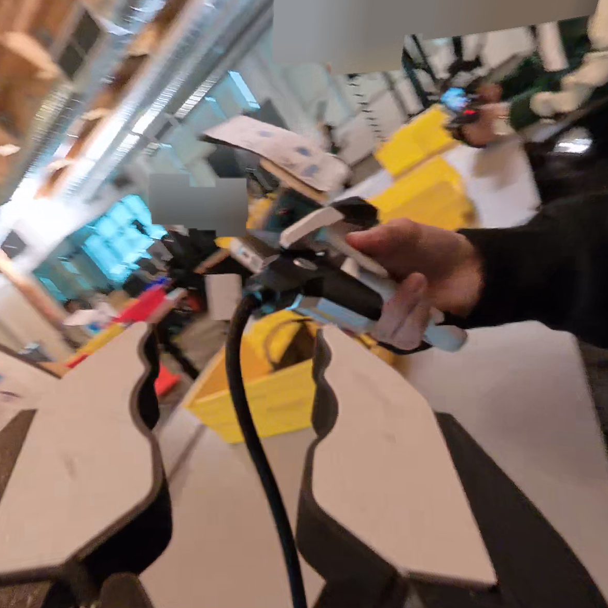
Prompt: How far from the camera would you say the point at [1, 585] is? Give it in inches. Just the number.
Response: 1.9

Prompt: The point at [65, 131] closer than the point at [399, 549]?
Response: No

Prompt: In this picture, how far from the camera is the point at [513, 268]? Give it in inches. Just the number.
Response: 13.4

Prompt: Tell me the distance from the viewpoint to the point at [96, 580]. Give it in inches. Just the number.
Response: 2.1

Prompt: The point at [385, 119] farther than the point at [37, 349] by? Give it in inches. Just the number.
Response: 54.0

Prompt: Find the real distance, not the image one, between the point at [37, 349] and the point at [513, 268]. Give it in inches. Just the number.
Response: 165.4

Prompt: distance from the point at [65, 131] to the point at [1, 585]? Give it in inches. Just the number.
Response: 210.3

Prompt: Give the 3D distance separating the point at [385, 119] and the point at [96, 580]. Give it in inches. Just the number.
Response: 208.6

